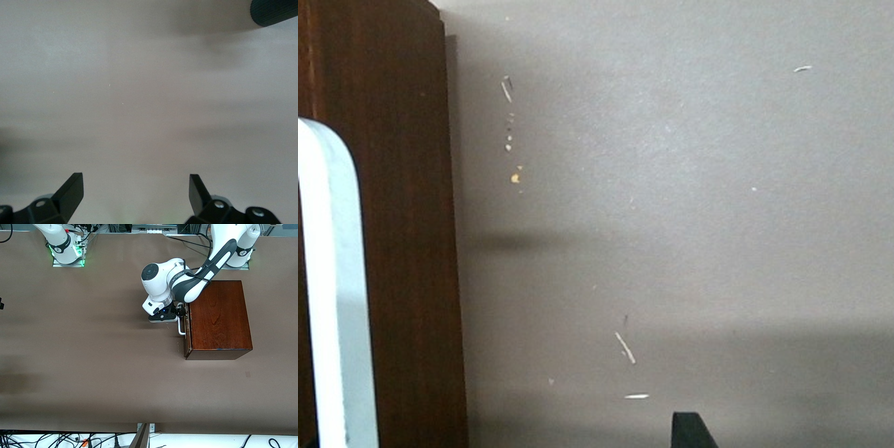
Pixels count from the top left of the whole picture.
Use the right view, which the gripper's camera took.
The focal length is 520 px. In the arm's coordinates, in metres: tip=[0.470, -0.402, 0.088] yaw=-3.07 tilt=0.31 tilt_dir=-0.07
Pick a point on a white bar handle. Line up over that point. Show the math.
White bar handle: pixel (340, 343)
Going straight down, the gripper lands at: (591, 343)
Gap right in the image ≈ -0.023 m
Gap up in the image ≈ 0.038 m
Image right, in the arm's axes = (cos(yaw), sin(yaw)) = (cos(-3.07), sin(-3.07)) = (-0.997, -0.072)
Image up, in the arm's axes = (-sin(yaw), cos(yaw)) = (0.072, -0.997)
Move = gap right × image right + gap up × image up = -0.023 × (-0.997, -0.072) + 0.038 × (0.072, -0.997) = (0.026, -0.036) m
Goal = tip + move = (0.470, -0.402) + (0.026, -0.036) = (0.496, -0.438) m
Distance to move = √(0.026² + (-0.036)²) = 0.044 m
Lined up already (within 0.02 m)? 0.044 ≥ 0.02, so no
